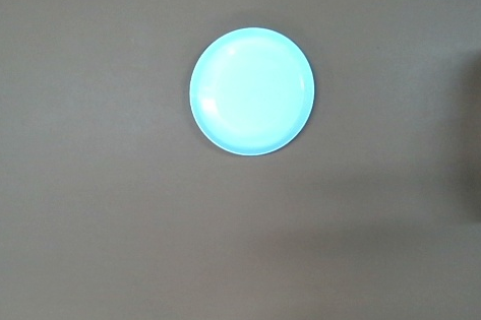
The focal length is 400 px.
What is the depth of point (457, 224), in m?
0.607
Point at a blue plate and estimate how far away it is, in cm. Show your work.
Location: (251, 85)
Edge pixels: (207, 136), (297, 47)
Size in the image = √((297 - 207)² + (136 - 47)²) = 127 px
Real size ≈ 18.5 cm
Depth = focal length · real size / size in the image = 400 · 18.5 / 127 = 58.3 cm
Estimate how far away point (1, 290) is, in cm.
69.9
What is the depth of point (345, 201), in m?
0.617
